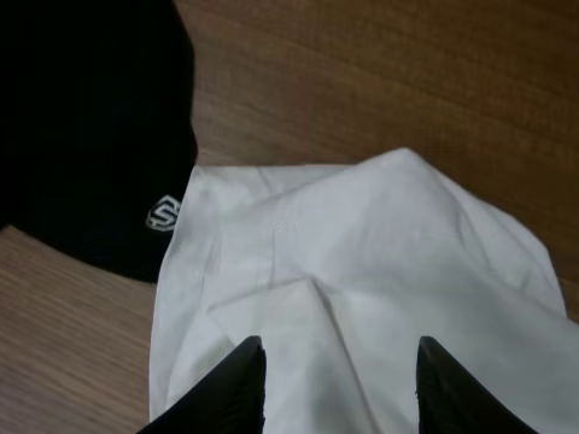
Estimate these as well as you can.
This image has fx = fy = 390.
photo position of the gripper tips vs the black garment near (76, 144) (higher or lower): Lower.
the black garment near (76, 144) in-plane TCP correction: 11.6 centimeters left, 2.7 centimeters up.
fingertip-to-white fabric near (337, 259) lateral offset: 0.3 centimeters left.
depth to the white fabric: 18.1 centimeters.
